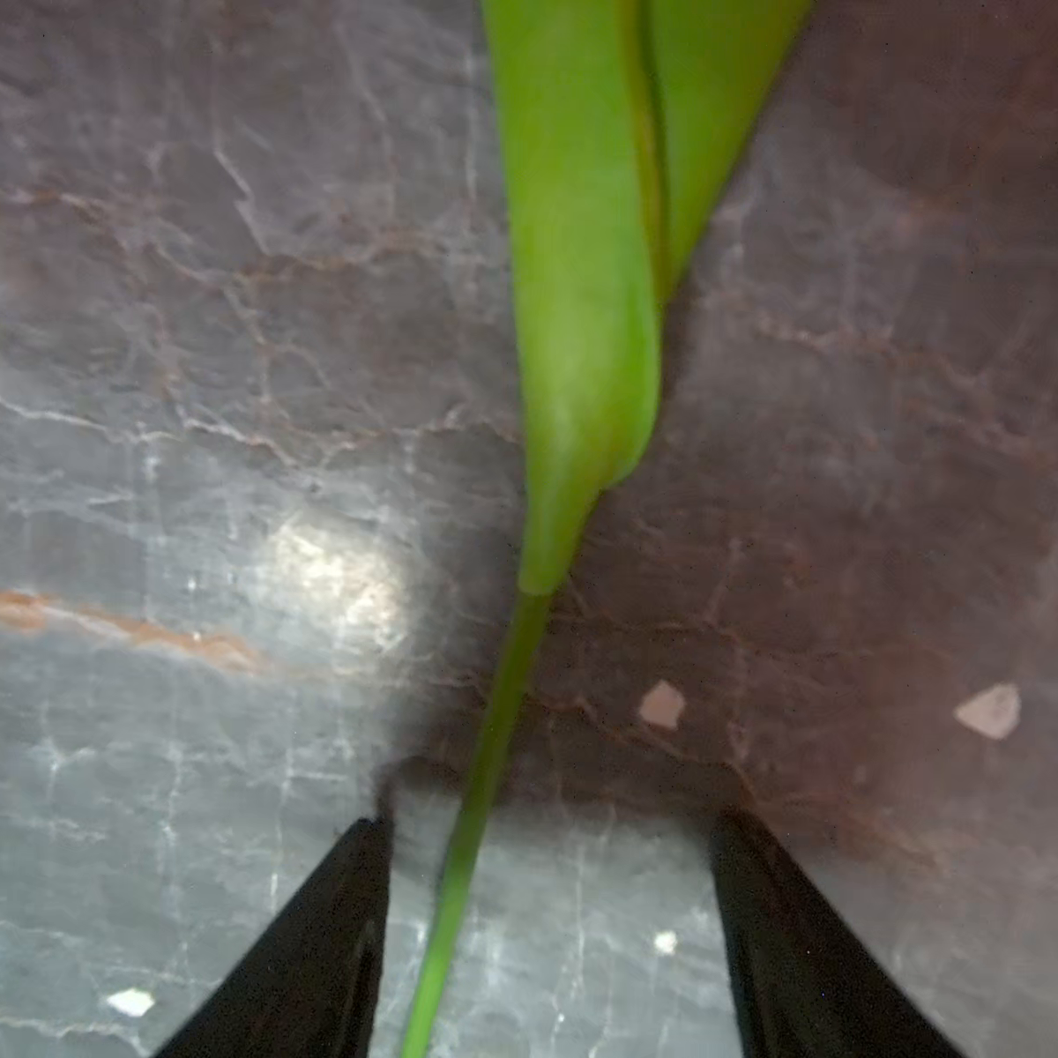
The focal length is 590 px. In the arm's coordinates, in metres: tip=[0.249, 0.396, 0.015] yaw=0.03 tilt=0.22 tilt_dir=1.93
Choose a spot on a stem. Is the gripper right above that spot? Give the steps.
Stem: pixel (488, 778)
Spot straight below the gripper: (549, 842)
Gap right in the picture: about -0.010 m
Gap up in the picture: about 0.011 m
Picture right, in the arm's axes = (cos(yaw), sin(yaw)) = (cos(0.03), sin(0.03)) = (1.000, 0.030)
Picture up, in the arm's axes = (-sin(yaw), cos(yaw)) = (-0.030, 1.000)
Move = gap right * picture right + gap up * picture up = -0.010 * (1.000, 0.030) + 0.011 * (-0.030, 1.000) = (-0.010, 0.011) m
Target = tip + move = (0.249, 0.396) + (-0.010, 0.011) = (0.239, 0.407) m
Length of the move = sqrt((-0.010)^2 + 0.011^2) = 0.015 m
Lined up (within 0.02 m)? 0.015 < 0.02, so yes
